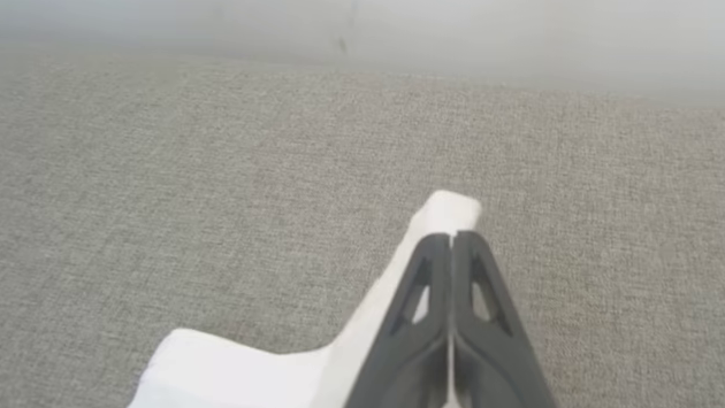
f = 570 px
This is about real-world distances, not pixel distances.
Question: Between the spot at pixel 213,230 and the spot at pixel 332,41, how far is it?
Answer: 0.245 meters

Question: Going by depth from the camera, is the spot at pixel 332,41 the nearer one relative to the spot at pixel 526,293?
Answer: no

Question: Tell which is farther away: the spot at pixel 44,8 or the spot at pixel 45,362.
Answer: the spot at pixel 44,8

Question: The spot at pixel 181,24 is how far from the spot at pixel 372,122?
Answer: 0.264 meters

